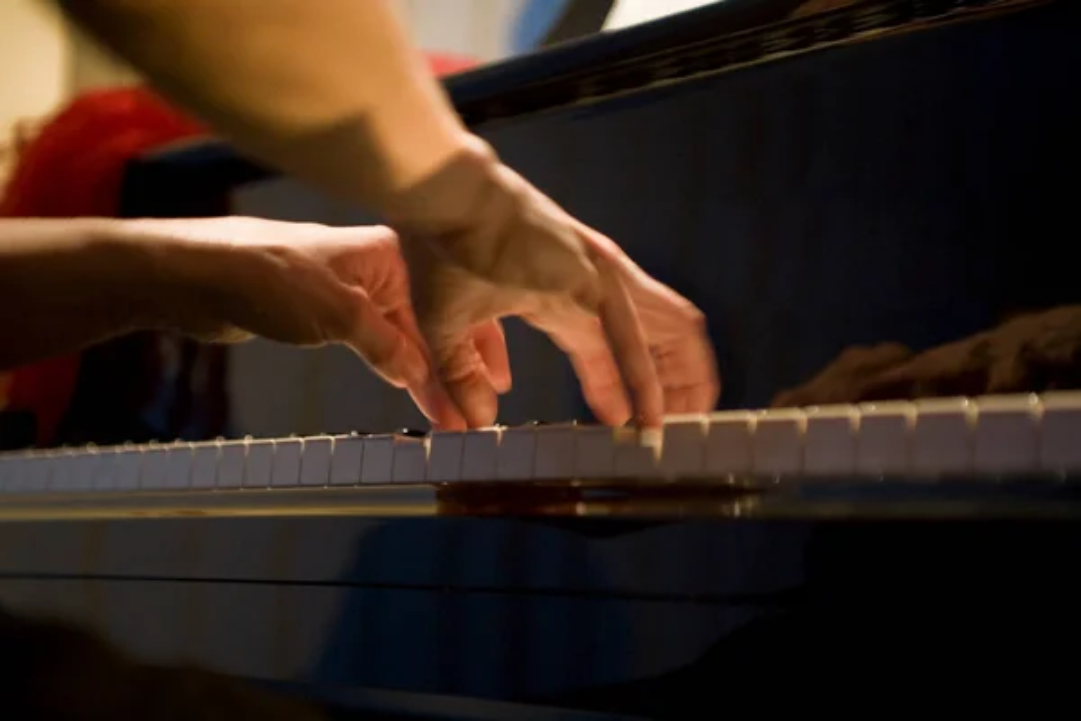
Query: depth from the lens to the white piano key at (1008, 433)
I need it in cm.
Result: 49.1 cm
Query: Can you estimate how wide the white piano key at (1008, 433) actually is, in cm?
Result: 2.4 cm
